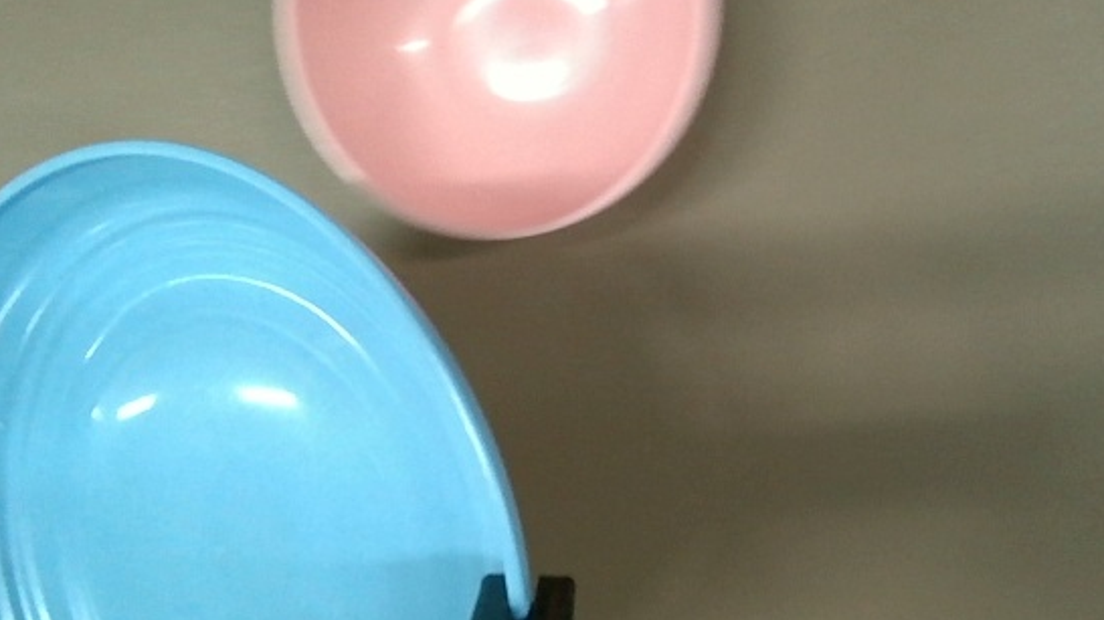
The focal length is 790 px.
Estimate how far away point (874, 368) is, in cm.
29.2
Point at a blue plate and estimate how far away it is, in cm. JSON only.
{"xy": [221, 483], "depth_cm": 17.9}
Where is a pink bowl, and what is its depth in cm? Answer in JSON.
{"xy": [500, 19], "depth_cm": 27.8}
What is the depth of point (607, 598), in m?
0.328
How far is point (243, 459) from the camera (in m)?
0.177
